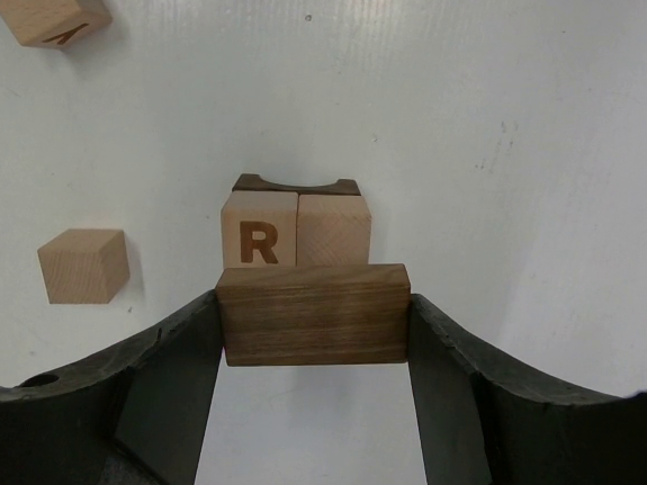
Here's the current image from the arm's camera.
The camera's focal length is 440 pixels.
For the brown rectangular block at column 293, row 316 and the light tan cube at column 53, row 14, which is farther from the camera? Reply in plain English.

Given the brown rectangular block at column 293, row 316 and the light tan cube at column 53, row 14, the farther one from the lens is the light tan cube.

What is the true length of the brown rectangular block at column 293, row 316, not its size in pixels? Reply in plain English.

The longest visible dimension of the brown rectangular block at column 293, row 316 is 5.8 cm.

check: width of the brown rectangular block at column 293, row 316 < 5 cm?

yes

